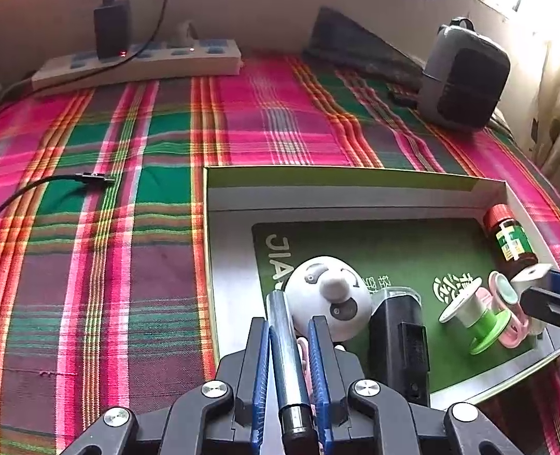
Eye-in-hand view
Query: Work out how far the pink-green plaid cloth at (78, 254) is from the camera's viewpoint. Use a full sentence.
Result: Looking through the camera, the pink-green plaid cloth at (78, 254) is about 6.3 inches away.
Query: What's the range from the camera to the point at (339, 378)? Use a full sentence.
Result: The point at (339, 378) sits 3.2 inches from the camera.
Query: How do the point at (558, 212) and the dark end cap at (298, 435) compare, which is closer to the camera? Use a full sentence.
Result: Out of the point at (558, 212) and the dark end cap at (298, 435), closest to the camera is the dark end cap at (298, 435).
